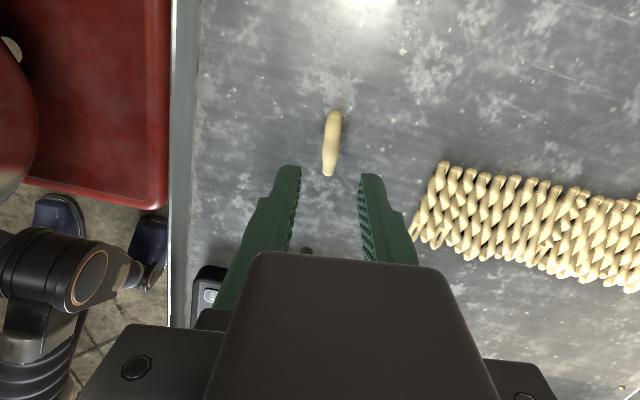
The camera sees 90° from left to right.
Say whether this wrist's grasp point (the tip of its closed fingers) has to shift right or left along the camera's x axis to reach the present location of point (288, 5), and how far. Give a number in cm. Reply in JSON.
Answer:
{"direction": "left", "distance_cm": 2.4}

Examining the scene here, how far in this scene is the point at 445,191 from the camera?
235mm

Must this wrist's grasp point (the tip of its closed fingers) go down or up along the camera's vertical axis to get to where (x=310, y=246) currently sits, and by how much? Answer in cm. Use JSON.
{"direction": "down", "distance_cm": 4.8}

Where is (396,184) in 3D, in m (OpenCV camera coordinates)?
(0.058, -0.012, 0.242)

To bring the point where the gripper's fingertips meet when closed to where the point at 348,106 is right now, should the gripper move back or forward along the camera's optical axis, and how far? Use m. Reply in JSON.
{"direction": "forward", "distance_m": 0.047}

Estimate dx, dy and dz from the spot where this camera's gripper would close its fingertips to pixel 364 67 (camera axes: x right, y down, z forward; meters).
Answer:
(0.023, -0.076, 0.034)

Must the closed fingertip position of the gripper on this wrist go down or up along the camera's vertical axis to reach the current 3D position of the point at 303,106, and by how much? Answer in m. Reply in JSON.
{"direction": "up", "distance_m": 0.055}

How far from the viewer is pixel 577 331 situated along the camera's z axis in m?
0.310

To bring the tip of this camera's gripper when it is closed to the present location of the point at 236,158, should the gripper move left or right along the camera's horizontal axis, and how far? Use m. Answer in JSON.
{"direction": "left", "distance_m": 0.067}

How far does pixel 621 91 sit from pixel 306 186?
21.6 cm

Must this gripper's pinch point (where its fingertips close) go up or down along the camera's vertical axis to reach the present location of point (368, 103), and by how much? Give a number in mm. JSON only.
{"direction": "up", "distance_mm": 56}

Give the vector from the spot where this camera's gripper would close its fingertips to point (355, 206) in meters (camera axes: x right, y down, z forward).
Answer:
(0.023, 0.014, 0.084)

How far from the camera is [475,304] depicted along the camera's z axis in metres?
0.298

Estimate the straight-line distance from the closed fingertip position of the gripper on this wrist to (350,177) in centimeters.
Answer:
7.5

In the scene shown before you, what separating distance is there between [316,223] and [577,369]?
12.95 inches

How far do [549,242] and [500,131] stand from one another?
0.105 metres

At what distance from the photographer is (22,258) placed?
1.472 feet

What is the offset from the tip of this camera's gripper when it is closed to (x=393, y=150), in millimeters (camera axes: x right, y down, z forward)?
(48, -27, 60)

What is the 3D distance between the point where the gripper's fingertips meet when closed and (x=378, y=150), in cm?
7.6

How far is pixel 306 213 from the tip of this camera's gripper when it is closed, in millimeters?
92
